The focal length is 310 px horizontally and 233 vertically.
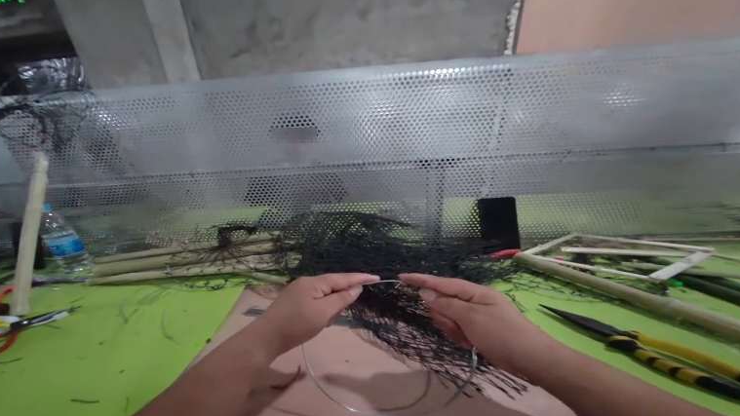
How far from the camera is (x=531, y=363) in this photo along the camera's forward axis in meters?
0.26

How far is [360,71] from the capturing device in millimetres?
2223

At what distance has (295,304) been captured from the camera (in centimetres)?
27.4

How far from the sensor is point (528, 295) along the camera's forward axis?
0.54 m

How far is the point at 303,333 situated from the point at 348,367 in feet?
0.48

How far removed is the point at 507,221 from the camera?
2.446ft

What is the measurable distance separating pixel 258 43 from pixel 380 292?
2367 mm

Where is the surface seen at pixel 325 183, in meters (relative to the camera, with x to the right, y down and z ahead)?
(-0.247, -0.165, 1.645)

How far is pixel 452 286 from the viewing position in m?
0.32

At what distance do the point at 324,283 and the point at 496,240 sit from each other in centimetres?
54.1

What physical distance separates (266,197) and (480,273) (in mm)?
1244

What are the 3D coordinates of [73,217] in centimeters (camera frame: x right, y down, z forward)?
(-120.0, 4.5, 108.6)

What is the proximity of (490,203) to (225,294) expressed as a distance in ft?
2.05

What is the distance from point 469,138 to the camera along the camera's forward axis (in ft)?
6.66

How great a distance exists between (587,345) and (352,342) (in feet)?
1.01

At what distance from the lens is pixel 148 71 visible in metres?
1.80

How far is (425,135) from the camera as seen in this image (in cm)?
196.4

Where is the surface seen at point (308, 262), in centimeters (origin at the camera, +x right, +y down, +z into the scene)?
(-13.0, 15.2, 61.6)
